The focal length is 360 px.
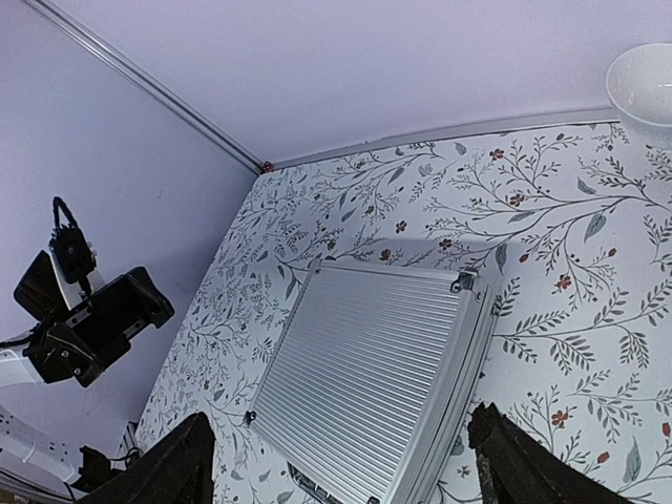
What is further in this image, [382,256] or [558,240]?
[382,256]

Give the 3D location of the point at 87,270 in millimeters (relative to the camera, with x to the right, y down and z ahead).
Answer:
(-243, 20, 290)

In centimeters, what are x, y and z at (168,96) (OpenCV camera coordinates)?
(-39.2, -35.7, 71.5)

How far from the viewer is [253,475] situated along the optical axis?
0.381 metres

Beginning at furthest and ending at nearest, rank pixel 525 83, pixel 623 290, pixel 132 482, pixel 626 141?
pixel 525 83
pixel 626 141
pixel 623 290
pixel 132 482

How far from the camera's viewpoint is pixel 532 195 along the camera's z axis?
0.320m

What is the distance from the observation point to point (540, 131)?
347 millimetres

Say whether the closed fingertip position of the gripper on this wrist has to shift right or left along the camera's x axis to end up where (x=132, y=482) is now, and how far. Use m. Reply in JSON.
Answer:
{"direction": "left", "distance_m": 0.044}

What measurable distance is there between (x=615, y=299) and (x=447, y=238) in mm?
188

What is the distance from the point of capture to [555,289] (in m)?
0.263

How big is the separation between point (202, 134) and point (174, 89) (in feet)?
0.447

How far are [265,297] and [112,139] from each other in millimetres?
513

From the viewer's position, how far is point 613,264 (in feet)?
0.767

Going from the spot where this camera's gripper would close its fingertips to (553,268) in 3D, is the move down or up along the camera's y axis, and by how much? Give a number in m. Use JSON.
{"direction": "up", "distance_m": 0.037}

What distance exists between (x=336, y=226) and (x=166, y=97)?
543 millimetres

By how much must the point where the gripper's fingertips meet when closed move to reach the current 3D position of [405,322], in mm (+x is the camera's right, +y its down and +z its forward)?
(53, 6, 187)

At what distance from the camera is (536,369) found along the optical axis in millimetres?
244

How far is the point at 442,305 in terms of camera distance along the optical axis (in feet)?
0.865

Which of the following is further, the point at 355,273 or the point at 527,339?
the point at 355,273

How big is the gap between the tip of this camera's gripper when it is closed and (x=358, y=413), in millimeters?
189

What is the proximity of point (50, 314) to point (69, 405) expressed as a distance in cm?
50.4

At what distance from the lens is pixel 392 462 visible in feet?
0.732

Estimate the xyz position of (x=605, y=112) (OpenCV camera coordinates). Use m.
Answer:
(0.290, -0.149, 0.294)

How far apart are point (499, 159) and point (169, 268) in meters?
0.724

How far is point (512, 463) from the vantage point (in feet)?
0.219

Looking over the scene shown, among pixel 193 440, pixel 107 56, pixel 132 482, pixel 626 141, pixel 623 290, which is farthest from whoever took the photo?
pixel 107 56

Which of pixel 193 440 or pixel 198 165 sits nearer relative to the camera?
pixel 193 440
